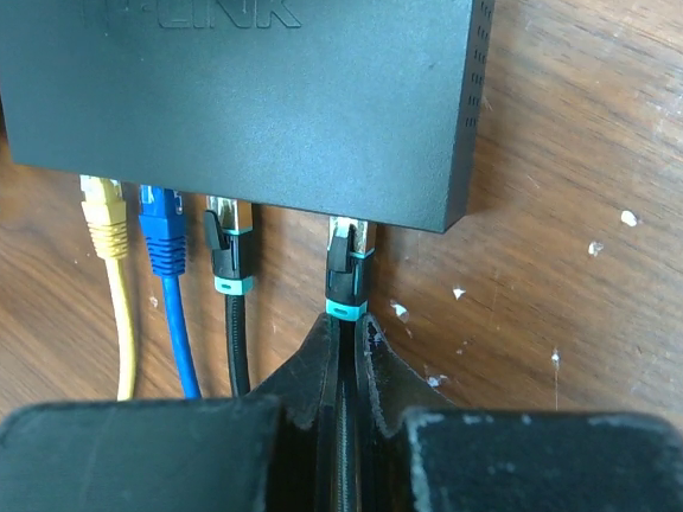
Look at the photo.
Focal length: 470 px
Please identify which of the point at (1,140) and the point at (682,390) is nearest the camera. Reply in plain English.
The point at (682,390) is nearer the lens.

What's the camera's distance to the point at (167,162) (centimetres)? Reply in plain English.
13.5 cm from the camera.

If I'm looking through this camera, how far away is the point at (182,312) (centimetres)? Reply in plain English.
Depth: 17.4 cm.

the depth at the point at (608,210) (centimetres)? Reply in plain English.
About 11.4 cm from the camera.

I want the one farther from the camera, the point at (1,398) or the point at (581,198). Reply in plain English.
That would be the point at (1,398).

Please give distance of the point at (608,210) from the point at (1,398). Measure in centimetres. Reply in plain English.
I'd say 32.0 cm.

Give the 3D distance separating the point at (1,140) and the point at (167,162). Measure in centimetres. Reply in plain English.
Close to 12.9 cm.

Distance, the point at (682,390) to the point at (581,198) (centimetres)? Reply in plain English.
About 5.6 cm.

